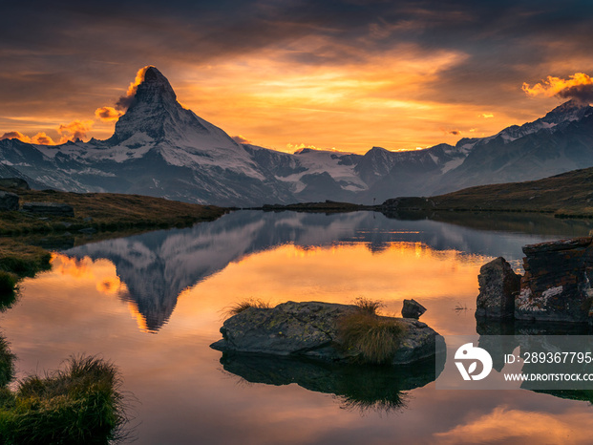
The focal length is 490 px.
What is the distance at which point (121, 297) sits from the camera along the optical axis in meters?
36.6

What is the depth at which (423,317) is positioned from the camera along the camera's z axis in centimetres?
3049

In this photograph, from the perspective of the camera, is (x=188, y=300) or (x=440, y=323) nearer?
(x=440, y=323)

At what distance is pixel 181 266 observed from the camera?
177ft

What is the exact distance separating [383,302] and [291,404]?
18.8 meters

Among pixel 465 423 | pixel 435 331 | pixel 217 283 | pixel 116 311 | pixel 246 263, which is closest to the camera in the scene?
pixel 465 423

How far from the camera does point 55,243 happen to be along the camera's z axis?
240ft

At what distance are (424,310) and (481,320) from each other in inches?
135

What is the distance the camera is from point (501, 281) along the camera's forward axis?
3187 cm

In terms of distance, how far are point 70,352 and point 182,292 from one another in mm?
16338

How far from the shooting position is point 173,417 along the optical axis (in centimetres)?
1601

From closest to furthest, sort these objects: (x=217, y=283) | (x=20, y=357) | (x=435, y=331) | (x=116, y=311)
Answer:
(x=20, y=357), (x=435, y=331), (x=116, y=311), (x=217, y=283)

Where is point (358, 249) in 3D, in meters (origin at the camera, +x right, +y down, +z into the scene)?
(8.94, 3.95, 70.37)

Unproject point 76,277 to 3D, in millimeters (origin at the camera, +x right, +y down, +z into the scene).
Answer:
(-20495, 5136, 44816)

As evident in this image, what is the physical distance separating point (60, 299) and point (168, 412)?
2267 centimetres

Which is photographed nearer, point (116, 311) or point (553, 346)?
point (553, 346)

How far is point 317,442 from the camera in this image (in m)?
14.7

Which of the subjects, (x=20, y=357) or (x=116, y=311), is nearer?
(x=20, y=357)

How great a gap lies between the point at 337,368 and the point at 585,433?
9.42 m

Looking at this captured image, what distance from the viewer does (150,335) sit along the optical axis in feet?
85.0

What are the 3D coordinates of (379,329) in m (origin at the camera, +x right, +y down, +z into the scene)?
(3.84, 4.98, 22.60)

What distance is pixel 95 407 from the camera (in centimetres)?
1483

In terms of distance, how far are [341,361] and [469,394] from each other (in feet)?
18.9
